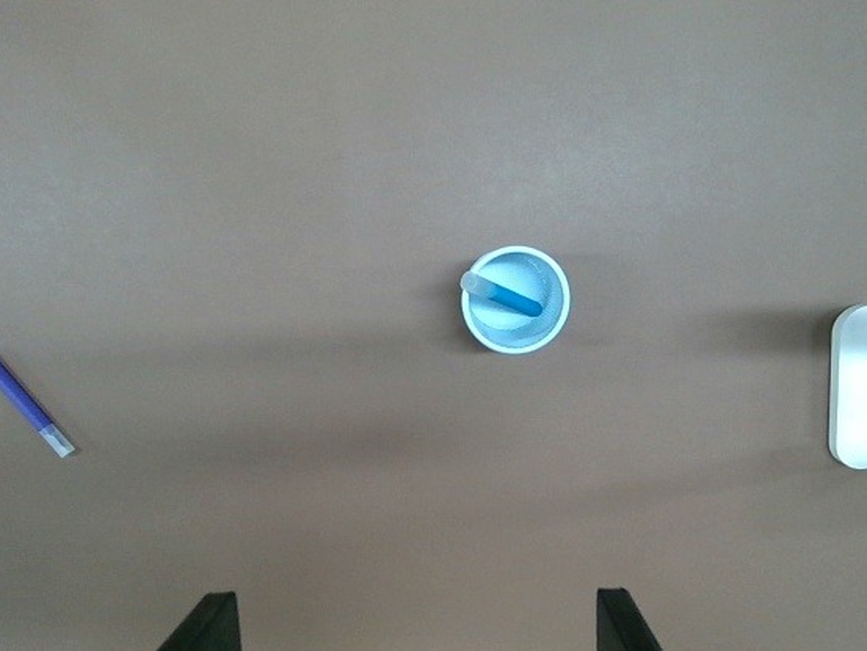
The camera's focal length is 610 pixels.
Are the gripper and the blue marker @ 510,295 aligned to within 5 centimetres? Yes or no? No
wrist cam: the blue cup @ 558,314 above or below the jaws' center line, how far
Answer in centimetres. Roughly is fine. Up by 7 centimetres
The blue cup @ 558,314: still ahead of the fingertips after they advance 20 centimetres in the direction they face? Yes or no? Yes
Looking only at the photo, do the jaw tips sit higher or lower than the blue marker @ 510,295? Lower
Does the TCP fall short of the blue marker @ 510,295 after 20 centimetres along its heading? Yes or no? Yes
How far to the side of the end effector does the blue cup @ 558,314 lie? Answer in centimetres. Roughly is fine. Right by 10 centimetres
